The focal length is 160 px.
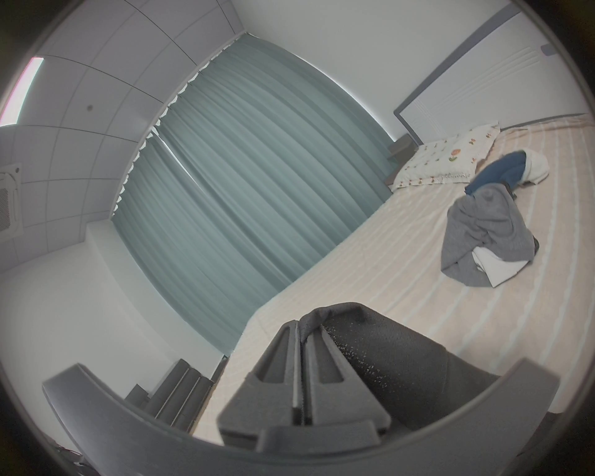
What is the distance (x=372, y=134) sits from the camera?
126.3 cm

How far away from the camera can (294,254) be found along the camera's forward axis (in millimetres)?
1537

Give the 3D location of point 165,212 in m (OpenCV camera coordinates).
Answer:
(-1.552, -0.300, 1.554)

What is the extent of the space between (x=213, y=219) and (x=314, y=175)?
1.09 meters

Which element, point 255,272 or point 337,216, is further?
point 255,272

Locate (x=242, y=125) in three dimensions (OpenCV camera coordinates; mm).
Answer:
(-524, -1088, 1308)

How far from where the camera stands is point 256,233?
59.88 inches

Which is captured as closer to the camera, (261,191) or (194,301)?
(261,191)

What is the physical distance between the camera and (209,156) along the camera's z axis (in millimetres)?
1389

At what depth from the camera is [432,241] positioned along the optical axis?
43.6cm

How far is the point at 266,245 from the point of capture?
5.047 feet

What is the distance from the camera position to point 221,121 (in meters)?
1.31

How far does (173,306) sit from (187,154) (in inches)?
79.07

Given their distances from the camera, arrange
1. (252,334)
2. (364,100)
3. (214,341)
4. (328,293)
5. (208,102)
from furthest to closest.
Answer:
1. (214,341)
2. (208,102)
3. (364,100)
4. (252,334)
5. (328,293)

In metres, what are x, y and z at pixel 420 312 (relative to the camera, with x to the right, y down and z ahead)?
(0.296, 0.177, 0.301)

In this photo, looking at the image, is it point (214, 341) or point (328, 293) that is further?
point (214, 341)

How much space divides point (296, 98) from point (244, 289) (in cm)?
202.4

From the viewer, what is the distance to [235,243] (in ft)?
5.12

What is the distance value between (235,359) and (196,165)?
5.744 ft

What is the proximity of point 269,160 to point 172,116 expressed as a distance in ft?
4.70

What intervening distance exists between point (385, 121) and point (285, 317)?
1.73 metres

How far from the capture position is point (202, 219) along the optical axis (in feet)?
5.04

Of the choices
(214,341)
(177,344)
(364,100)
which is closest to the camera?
(364,100)
